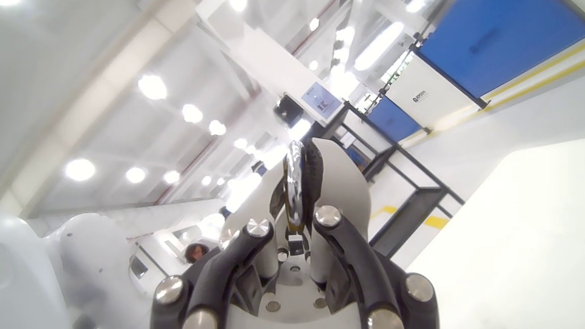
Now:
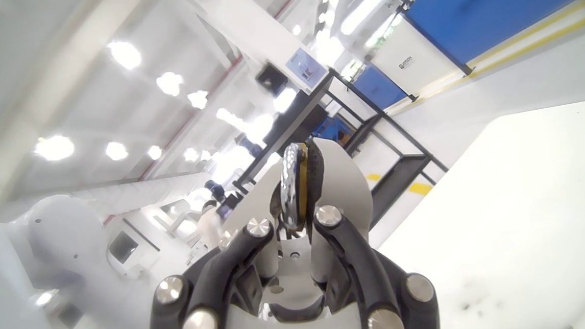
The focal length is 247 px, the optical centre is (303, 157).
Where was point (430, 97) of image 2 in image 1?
[445, 130]
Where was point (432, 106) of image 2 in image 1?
[447, 139]
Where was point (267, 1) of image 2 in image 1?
[286, 40]
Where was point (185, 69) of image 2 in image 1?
[207, 100]
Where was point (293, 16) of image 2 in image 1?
[310, 52]
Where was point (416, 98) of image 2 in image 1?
[431, 131]
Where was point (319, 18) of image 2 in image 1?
[334, 55]
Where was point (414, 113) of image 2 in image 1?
[429, 146]
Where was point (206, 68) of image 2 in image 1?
[226, 99]
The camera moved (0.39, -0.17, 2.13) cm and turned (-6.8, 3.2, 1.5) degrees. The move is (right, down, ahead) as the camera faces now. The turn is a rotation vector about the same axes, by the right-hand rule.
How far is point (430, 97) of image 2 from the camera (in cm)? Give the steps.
Match in image 1: (445, 130)
Lens distortion: small
Corrected for the turn = (445, 130) rotated by (6.8, -3.2, -1.5) degrees = (429, 98)
Shift in x = 429 − 430 = -1 px, too small to triangulate
Depth ≈ 327.7 cm
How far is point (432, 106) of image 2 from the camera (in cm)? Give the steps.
Match in image 1: (447, 139)
Lens distortion: small
Corrected for the turn = (447, 139) rotated by (6.8, -3.2, -1.5) degrees = (430, 107)
Shift in x = 430 − 432 = -2 px, too small to triangulate
Depth ≈ 306.5 cm
